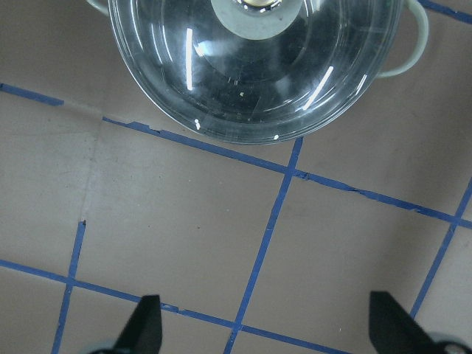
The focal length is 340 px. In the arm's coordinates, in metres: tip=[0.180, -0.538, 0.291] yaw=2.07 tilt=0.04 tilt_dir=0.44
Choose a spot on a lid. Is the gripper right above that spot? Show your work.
Lid: at (246, 71)
Going straight down, the gripper lands at: (247, 186)
Offset right in the image ≈ 0.001 m
Offset up in the image ≈ 0.141 m
Image right, in the arm's axes = (cos(yaw), sin(yaw)) = (cos(2.07), sin(2.07)) = (-0.479, 0.878)
Image up, in the arm's axes = (-sin(yaw), cos(yaw)) = (-0.878, -0.479)
Move = offset right * image right + offset up * image up = 0.001 * (-0.479, 0.878) + 0.141 * (-0.878, -0.479) = (-0.124, -0.067) m
Target = tip + move = (0.180, -0.538) + (-0.124, -0.067) = (0.056, -0.605) m
Distance to move = sqrt((-0.124)^2 + (-0.067)^2) = 0.141 m
Lined up (within 0.02 m)? 0.141 >= 0.02, so no
